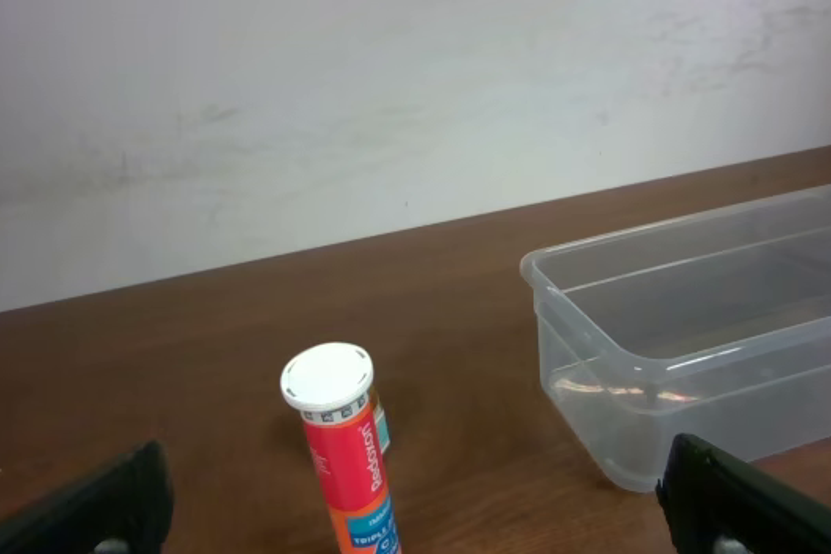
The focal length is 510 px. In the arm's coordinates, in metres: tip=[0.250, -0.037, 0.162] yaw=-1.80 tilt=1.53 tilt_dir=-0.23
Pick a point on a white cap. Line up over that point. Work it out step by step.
White cap: pixel (328, 375)
Spot straight below the gripper: below the picture
Error right in the picture: about -0.037 m
Error up in the picture: about 0.078 m
Picture right, in the arm's axes = (cos(yaw), sin(yaw)) = (cos(-1.80), sin(-1.80)) = (-0.227, -0.974)
Picture up, in the arm's axes = (-sin(yaw), cos(yaw)) = (0.974, -0.227)
Move = error right * picture right + error up * picture up = -0.037 * (-0.227, -0.974) + 0.078 * (0.974, -0.227) = (0.084, 0.018) m
Goal = tip + move = (0.250, -0.037) + (0.084, 0.018) = (0.334, -0.019) m
Length of the move = sqrt(0.084^2 + 0.018^2) = 0.086 m
Lined up already (within 0.02 m)? 0.086 >= 0.02, so no
